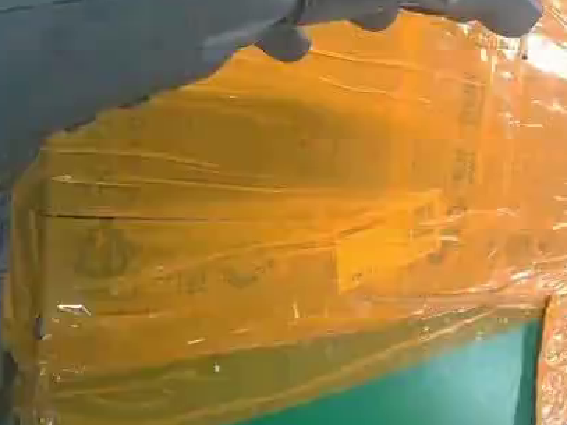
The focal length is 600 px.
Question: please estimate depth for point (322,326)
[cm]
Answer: Around 29 cm.

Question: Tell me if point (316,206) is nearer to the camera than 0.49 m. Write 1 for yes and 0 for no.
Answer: 1

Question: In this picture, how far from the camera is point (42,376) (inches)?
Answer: About 8 in from the camera.

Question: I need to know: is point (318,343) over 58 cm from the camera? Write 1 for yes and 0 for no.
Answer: 0

